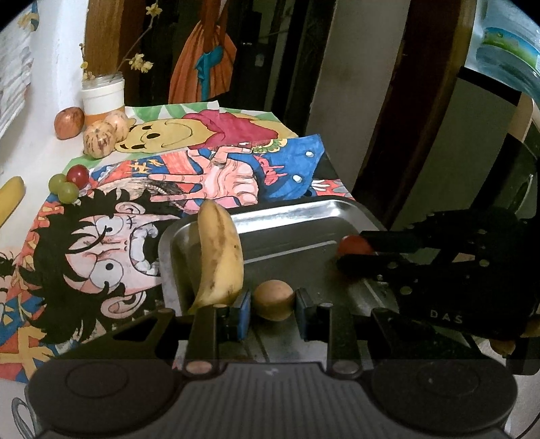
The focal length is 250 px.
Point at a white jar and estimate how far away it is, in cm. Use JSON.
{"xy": [102, 93], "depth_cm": 29.0}
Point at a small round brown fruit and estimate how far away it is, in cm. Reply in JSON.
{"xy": [272, 296], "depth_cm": 14.7}
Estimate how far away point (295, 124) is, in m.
1.881
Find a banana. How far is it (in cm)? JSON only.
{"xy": [222, 259], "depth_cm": 15.9}
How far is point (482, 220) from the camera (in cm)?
14.3
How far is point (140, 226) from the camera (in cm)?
20.7
